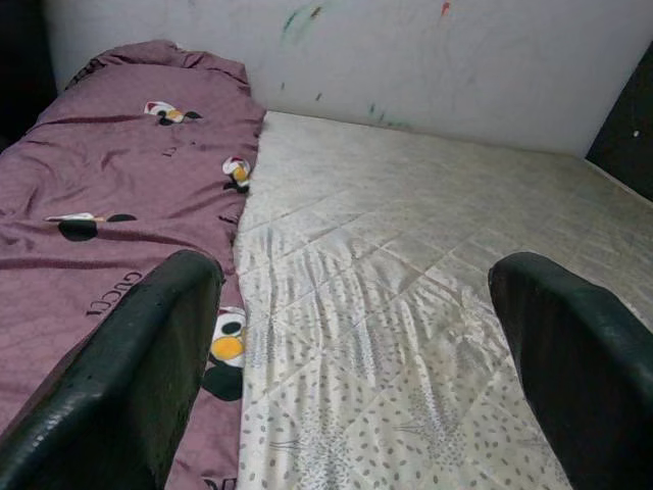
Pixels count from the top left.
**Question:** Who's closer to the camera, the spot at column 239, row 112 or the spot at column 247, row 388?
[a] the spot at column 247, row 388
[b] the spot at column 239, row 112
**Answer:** [a]

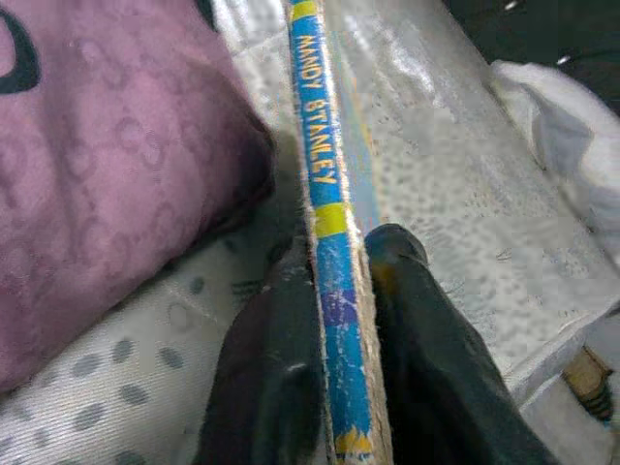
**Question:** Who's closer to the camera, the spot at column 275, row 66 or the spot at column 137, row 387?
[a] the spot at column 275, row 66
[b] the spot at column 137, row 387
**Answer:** [b]

